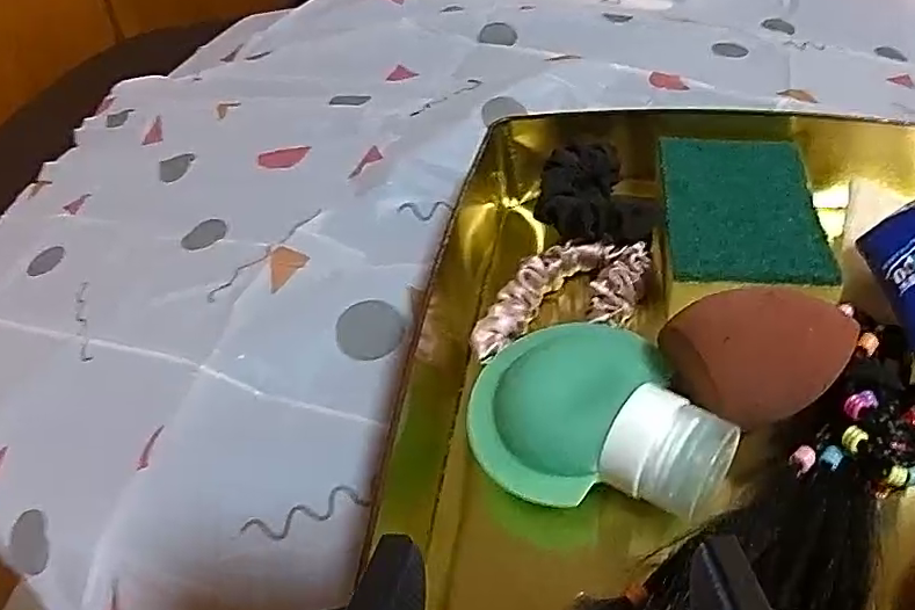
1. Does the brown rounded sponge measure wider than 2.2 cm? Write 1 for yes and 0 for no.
1
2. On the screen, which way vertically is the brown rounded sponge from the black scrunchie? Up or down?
down
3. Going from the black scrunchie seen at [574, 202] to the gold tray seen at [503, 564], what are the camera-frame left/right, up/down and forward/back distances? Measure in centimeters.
2.5 cm to the left; 13.2 cm down; 7.4 cm back
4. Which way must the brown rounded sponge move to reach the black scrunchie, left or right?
left
